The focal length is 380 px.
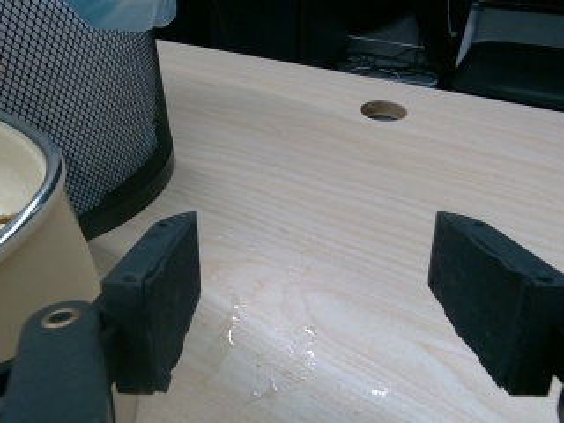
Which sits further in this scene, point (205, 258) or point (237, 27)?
point (237, 27)

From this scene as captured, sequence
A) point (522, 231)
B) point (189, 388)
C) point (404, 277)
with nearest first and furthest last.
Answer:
point (189, 388) < point (404, 277) < point (522, 231)

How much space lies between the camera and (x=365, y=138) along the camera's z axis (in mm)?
377

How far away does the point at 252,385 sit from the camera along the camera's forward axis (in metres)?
0.192

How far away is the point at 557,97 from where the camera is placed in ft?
3.030

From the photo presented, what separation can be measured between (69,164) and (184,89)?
256mm

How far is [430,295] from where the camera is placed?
23.3 centimetres

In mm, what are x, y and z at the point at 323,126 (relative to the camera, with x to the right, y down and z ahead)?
(43, -89, 397)

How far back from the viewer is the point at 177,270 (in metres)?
0.083

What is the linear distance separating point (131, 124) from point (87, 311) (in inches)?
9.60

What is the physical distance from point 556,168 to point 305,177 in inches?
8.73

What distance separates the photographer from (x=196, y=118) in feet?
1.352

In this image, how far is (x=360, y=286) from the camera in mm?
238

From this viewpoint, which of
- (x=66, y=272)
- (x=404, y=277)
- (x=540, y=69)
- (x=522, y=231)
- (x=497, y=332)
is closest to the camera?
(x=497, y=332)

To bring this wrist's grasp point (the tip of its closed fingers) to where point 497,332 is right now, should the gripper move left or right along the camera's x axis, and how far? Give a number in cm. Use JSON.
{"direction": "right", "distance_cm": 3.3}

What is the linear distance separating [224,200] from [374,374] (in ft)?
0.563

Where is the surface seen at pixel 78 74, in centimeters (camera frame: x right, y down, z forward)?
(-12.1, -8.1, 22.5)

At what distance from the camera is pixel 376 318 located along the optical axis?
0.724 ft

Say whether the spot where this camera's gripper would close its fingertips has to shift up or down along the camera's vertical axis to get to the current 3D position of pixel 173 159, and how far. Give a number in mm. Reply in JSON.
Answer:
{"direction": "up", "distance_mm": 52}

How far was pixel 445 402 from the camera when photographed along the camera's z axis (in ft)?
0.605

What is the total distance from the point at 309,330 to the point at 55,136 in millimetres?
192

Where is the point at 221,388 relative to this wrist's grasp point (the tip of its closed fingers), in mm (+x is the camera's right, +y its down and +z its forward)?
(-39, 82, 79)

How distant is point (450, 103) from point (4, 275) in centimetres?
45.0

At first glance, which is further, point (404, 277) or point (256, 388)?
point (404, 277)

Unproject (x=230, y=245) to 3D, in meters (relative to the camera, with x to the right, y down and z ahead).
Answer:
(-0.036, 0.024, 0.267)

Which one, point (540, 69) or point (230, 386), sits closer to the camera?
point (230, 386)

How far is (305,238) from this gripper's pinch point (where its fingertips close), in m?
0.160
